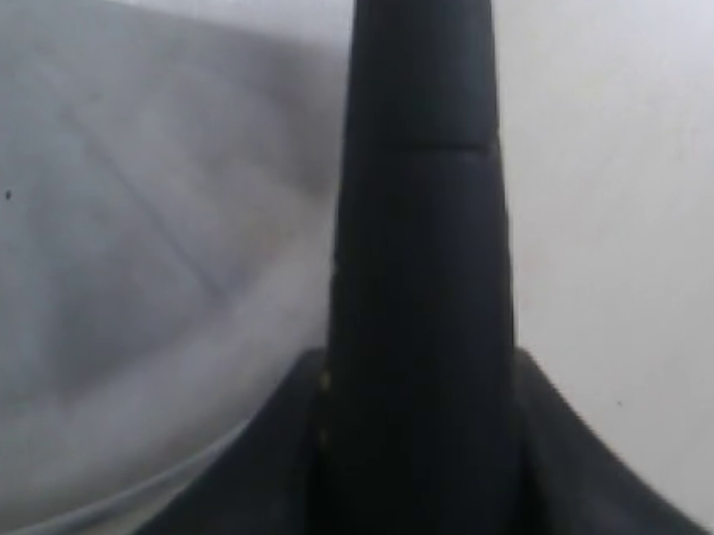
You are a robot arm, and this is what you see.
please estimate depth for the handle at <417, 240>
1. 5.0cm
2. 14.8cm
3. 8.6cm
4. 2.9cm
3
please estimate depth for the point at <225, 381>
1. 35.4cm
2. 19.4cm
2
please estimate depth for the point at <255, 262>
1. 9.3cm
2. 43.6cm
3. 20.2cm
3
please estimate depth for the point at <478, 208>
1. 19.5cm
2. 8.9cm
2
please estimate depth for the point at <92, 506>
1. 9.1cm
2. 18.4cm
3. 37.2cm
2
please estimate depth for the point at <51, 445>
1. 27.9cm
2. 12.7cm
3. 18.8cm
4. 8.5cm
3
